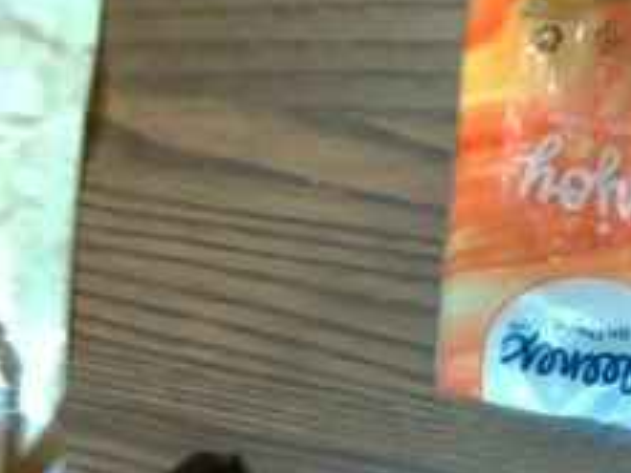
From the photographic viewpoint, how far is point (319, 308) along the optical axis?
0.672ft

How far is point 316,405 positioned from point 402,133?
0.063m

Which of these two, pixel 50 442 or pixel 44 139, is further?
pixel 50 442

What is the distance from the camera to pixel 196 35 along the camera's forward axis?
0.672ft

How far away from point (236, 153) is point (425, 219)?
44 mm

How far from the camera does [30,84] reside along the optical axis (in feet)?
0.694

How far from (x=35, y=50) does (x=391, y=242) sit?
0.289 ft

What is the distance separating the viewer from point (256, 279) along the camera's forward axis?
0.210 m

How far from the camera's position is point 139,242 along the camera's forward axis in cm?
22.1

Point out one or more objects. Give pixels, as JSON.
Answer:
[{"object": "small flat rectangular orange sachet", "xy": [606, 213]}]

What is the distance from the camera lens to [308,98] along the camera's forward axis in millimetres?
197

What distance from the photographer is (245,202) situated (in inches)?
8.17

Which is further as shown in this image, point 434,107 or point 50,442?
point 50,442

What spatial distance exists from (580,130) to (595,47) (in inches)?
0.54

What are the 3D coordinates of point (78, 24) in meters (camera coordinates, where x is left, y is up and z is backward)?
(0.050, 0.047, -0.212)

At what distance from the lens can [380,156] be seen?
0.632 ft

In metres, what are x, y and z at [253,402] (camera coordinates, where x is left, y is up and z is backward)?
(0.012, -0.037, -0.216)
